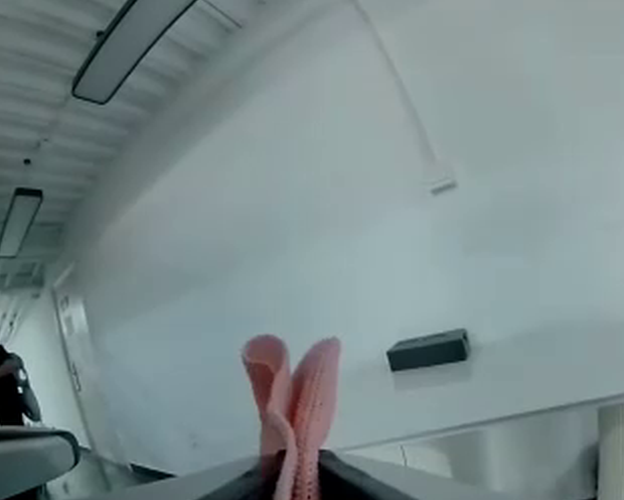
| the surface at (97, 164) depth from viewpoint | 218.4 cm |
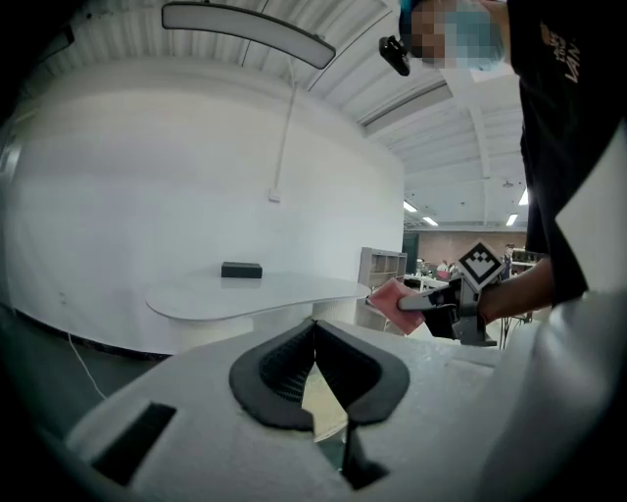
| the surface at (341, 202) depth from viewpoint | 139.9 cm |
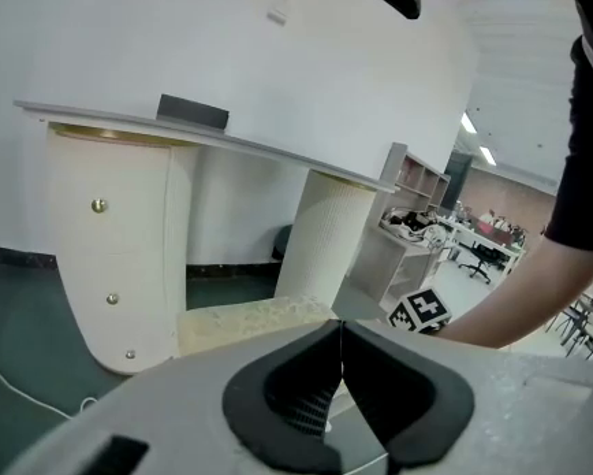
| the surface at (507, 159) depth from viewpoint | 333.6 cm |
